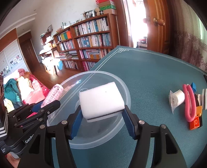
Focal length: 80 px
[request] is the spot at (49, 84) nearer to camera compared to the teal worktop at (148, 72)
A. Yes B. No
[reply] B.
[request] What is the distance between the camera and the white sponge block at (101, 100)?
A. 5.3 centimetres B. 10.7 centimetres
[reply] B.
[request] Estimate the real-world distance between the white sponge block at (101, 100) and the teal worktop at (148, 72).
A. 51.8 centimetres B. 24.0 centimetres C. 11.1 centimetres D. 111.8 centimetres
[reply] B.
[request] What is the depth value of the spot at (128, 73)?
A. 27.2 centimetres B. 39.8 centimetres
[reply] A.
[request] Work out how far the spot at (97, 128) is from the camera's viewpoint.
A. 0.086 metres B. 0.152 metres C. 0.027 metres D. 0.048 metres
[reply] B.
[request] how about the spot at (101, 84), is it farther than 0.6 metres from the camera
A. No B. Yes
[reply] A.
